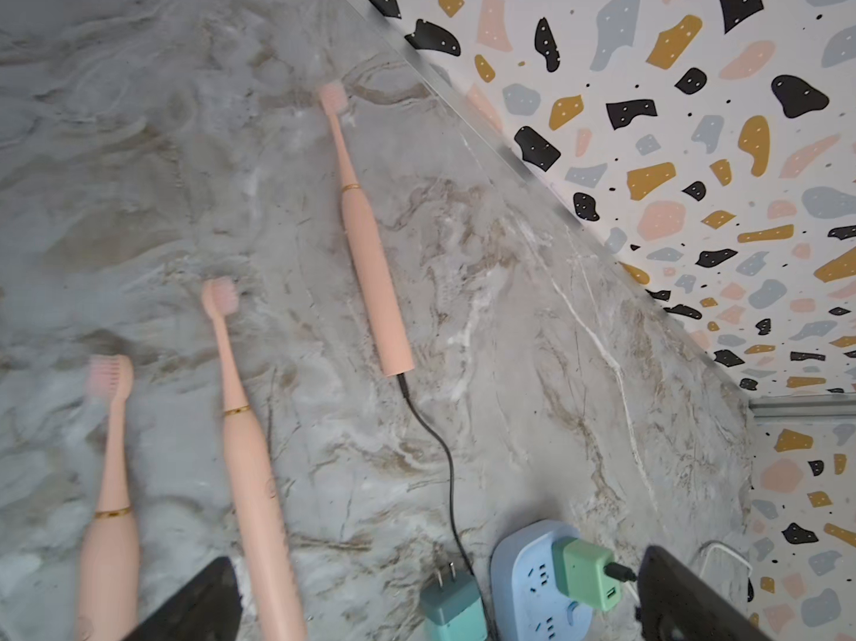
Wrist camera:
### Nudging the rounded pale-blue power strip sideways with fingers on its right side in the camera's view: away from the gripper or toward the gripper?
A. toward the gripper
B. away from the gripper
A.

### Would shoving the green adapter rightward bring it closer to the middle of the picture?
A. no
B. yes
A.

